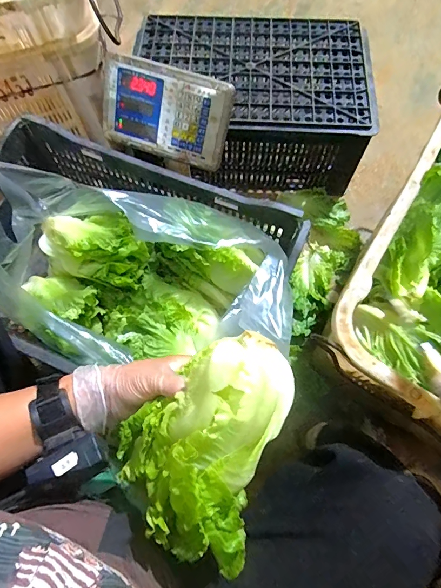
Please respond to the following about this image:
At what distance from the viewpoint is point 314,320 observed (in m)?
0.84

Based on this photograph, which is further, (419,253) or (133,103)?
(133,103)

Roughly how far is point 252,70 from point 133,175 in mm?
423

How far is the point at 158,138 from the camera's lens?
0.69 meters

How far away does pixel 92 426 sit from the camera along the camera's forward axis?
359mm

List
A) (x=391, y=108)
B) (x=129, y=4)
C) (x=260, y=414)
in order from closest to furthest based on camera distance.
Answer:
1. (x=260, y=414)
2. (x=391, y=108)
3. (x=129, y=4)

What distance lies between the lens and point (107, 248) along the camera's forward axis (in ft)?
2.18

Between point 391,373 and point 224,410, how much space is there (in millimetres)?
298

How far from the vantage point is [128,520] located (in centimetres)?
35.2

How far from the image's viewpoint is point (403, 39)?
1.23m

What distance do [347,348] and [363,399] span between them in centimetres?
31.1

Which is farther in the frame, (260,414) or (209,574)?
(209,574)

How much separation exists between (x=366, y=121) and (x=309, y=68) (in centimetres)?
20.4

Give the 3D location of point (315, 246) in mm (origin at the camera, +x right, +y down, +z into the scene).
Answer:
(245, -122, 924)

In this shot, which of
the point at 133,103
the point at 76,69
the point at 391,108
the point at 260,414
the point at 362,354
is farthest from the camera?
the point at 391,108

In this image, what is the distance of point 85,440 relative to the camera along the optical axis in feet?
1.13

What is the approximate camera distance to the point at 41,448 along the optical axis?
347mm

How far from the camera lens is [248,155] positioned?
35.39 inches

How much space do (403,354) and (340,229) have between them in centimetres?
43.8

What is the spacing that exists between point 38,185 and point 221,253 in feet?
1.01

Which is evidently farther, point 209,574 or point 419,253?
point 419,253

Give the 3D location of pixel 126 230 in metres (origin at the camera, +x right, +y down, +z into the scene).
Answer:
(-0.177, -0.119, 0.672)

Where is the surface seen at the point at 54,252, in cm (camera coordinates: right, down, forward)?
(-32.7, -8.3, 70.6)
